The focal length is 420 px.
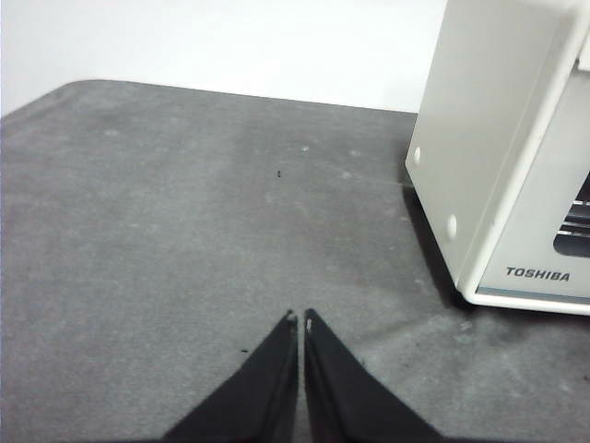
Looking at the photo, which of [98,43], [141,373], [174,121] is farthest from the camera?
[98,43]

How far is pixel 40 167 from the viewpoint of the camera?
16.07 inches

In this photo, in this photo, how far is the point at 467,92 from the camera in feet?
0.957

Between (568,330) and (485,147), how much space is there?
0.492ft

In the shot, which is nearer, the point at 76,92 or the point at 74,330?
the point at 74,330

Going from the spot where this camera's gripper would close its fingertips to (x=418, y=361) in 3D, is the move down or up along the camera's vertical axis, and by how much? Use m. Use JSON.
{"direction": "down", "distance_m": 0.056}

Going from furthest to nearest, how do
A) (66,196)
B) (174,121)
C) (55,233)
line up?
(174,121) > (66,196) > (55,233)

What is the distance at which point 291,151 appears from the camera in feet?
1.662

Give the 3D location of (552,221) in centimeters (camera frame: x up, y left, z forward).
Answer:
(0.0, -14.3, 23.9)

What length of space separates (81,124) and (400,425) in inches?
21.34

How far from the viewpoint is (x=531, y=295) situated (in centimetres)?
27.1

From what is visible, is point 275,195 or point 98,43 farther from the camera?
point 98,43

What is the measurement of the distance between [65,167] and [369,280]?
314 millimetres

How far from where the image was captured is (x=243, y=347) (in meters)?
0.254

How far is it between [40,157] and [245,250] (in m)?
0.253

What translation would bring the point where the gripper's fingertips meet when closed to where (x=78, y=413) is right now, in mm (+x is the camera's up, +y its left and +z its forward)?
(-65, 112, 85)

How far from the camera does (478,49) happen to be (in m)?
0.280

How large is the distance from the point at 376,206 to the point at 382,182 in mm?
57

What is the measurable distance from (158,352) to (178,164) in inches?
9.76

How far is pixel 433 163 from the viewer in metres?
0.349

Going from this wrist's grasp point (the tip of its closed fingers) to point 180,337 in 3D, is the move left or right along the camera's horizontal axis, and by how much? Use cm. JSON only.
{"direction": "left", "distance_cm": 7.5}

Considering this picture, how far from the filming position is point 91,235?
0.328m

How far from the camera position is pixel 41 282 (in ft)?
0.918

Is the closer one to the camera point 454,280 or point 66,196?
point 454,280

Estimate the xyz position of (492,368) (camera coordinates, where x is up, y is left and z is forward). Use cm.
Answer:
(-9.1, -11.8, 26.1)

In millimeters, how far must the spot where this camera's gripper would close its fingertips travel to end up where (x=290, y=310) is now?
157

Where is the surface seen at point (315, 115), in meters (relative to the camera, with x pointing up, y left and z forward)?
(0.159, -0.021, 0.625)
